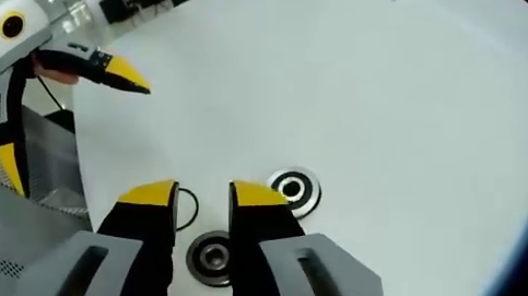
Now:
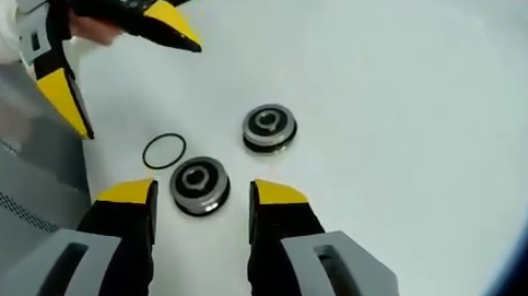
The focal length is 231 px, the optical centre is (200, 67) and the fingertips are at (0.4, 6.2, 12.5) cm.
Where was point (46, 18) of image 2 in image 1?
[9, 84]
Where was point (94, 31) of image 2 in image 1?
[62, 79]
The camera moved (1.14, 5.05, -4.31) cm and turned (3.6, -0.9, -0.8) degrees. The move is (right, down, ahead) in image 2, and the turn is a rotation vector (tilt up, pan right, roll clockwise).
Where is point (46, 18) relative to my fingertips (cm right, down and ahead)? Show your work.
Match in image 1: (9, 84)
Lens distortion: too large to triangulate
Depth ≈ 14.8 cm
Right of the camera ≈ -12.0 cm
Down from the camera ≈ -3.9 cm
Offset = (right, down, depth) - fingertips = (-12.0, -3.9, 14.8) - (0.4, 6.2, 12.5) = (-12.4, -10.1, 2.3) cm
Between the fingers? no
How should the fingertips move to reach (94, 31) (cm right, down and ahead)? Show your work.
Match in image 1: (62, 79)
Lens distortion: significant, but it mostly cancels in the depth
Without the rotation = (62, 79) rotated by (-3.6, 0.9, 0.8) degrees = (66, 92)
Shift in y = 92 - 31 = 61 px
Pixels from centre = 92 - 67 = 25 px
Depth = (focal length · move down - pixels from centre · move ahead) / shift = (231 · 5.05 - 25 · (-4.31)) / 61 = (1166.55 - (-107.75)) / 61 = 1274.3 / 61 = 20.9 cm
Right of the camera ≈ -10.4 cm
Down from the camera ≈ -3.6 cm
Offset = (right, down, depth) - fingertips = (-10.4, -3.6, 20.9) - (0.4, 6.2, 12.5) = (-10.8, -9.8, 8.4) cm
Between the fingers? no
